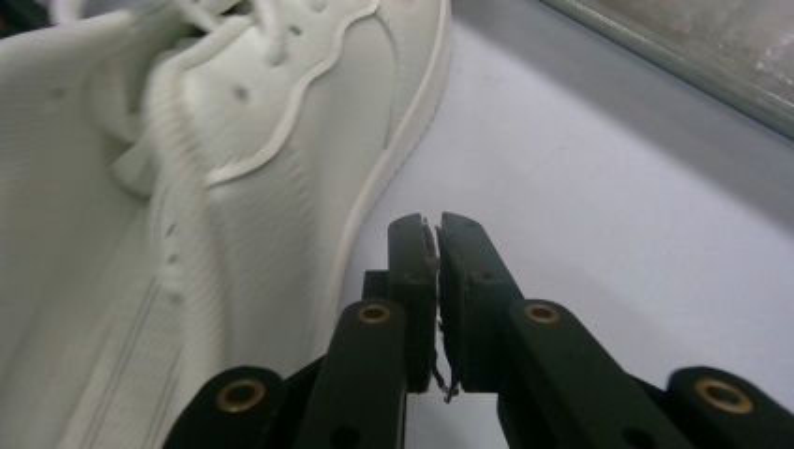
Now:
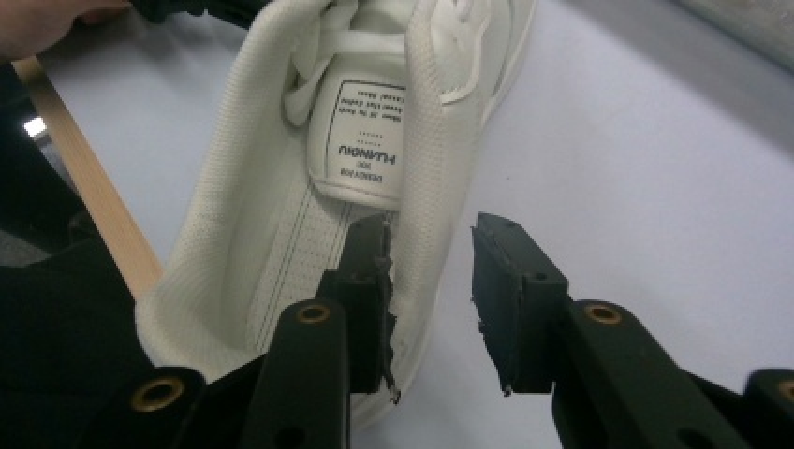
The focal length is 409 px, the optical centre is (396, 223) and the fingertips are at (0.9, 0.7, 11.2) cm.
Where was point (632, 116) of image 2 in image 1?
[563, 164]
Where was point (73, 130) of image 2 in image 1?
out of view
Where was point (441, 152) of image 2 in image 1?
[223, 253]
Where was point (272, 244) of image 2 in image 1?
[99, 354]
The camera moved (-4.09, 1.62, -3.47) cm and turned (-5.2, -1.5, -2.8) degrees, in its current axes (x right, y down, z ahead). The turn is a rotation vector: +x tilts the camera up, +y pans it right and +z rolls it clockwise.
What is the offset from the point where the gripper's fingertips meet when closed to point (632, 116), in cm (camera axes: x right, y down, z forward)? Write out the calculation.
Same point in image 1: (563, 164)
Lens distortion: small
With the camera's turn undone = (563, 164) rotated by (5.2, 1.5, 2.8) degrees = (582, 133)
Shift in x = 582 - 632 = -50 px
Pixels from centre = 582 - 396 = 186 px
Depth = (focal length * move right - pixels from centre * move ahead) / shift = (409 * (-4.09) - 186 * (-3.47)) / (-50) = (-1672.81 - (-645.42)) / (-50) = -1027.39 / (-50) = 20.5 cm
Right of the camera = (x - centre x) * depth / focal length = (632 - 396) * 20.5 / 409 = 11.8 cm
Down from the camera = (y - centre y) * depth / focal length = (116 - 223) * 20.5 / 409 = -5.4 cm
Offset = (right, down, depth) - fingertips = (11.8, -5.4, 20.5) - (0.9, 0.7, 11.2) = (10.9, -6.1, 9.3) cm
Is that point where the fingertips would close? no
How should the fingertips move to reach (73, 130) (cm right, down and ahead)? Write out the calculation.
Same point in image 1: out of view, so can't triangulate
Depth: about 23.9 cm
Right of the camera: about -19.1 cm
Down from the camera: about -5.6 cm
Offset = (right, down, depth) - fingertips = (-19.1, -5.6, 23.9) - (0.9, 0.7, 11.2) = (-20.0, -6.3, 12.7) cm
Is that point where the fingertips would close? no
